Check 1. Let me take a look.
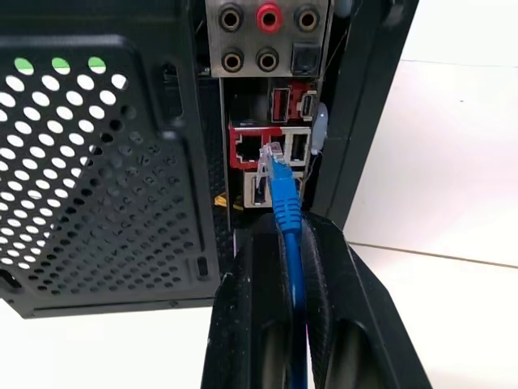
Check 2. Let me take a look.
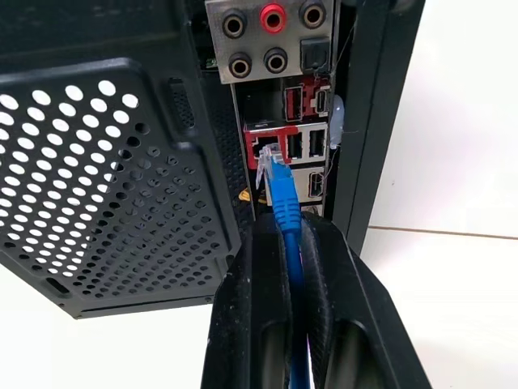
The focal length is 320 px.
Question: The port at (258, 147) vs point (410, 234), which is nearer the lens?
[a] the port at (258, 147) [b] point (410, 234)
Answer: [a]

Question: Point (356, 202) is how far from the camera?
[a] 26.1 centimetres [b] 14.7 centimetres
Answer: [b]

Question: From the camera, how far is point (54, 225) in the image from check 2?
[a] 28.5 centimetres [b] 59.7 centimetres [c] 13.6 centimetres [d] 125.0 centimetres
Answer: [c]

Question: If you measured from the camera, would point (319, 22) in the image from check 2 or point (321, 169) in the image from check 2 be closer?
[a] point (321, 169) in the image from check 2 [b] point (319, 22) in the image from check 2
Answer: [b]

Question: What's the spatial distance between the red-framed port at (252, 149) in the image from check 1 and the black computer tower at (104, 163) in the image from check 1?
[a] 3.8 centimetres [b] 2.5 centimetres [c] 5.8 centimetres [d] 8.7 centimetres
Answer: [c]

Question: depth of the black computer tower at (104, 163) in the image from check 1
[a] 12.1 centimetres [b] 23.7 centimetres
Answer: [a]

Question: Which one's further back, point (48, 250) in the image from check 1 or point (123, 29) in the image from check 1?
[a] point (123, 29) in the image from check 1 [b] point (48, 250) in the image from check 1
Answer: [b]

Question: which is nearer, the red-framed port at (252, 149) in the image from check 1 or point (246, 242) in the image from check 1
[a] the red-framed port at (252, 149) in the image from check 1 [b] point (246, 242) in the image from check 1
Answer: [b]

